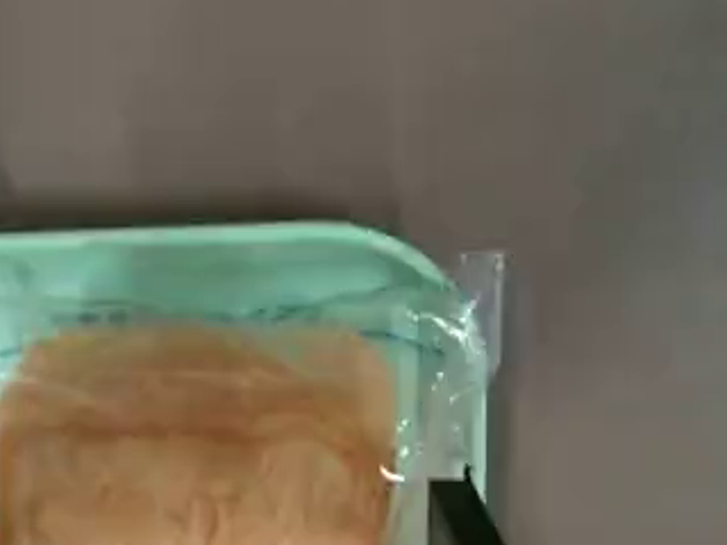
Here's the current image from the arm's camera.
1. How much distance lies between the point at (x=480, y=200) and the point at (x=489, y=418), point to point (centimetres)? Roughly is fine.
5 centimetres
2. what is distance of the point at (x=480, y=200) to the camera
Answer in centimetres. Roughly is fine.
20 centimetres
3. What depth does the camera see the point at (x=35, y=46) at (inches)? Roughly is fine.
7 inches
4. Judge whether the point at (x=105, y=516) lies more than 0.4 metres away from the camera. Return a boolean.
False
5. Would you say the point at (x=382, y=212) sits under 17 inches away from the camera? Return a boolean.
True
